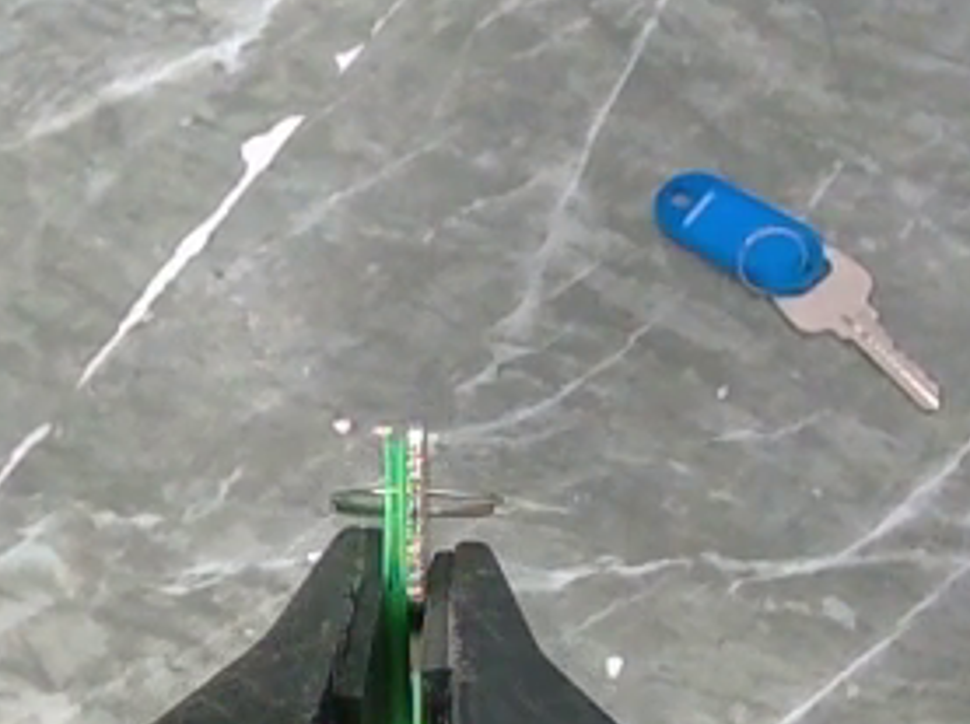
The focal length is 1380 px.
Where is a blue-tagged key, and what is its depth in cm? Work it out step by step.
Location: (765, 246)
Endpoints: (662, 186), (818, 279)
Size in pixels = √((818 − 662)² + (279 − 186)²) = 182 px
Physical size ≈ 5.0 cm
Depth = focal length × physical size ÷ size in pixels = 1380 × 5.0 ÷ 182 = 37.9 cm
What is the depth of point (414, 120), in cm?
39.4
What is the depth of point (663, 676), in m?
0.323
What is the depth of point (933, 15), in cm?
38.8
